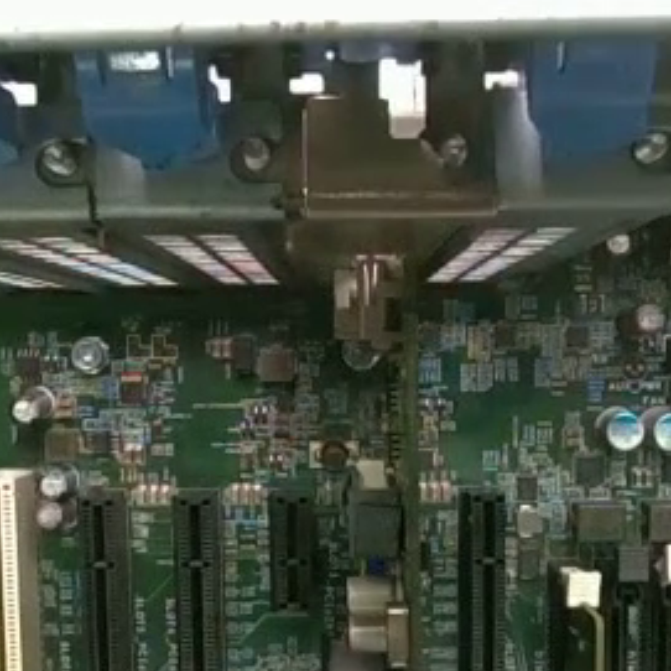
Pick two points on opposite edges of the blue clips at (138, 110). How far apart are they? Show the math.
Actual span: about 1.2 cm
Edge pixels: (83, 115), (216, 104)
Apparent span = sqrt((216 - 83)^2 + (115 - 104)^2) = 133 px
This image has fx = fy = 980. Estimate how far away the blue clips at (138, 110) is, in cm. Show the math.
Distance from the camera = focal length * actual span / apparent span = 980 * 1.2 / 133 = 8.8 cm
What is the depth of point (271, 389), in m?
0.212
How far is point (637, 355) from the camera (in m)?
0.210
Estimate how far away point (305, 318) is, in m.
0.211
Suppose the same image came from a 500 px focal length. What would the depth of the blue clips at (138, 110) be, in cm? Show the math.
Distance from the camera = focal length * actual span / apparent span = 500 * 1.2 / 133 = 4.5 cm
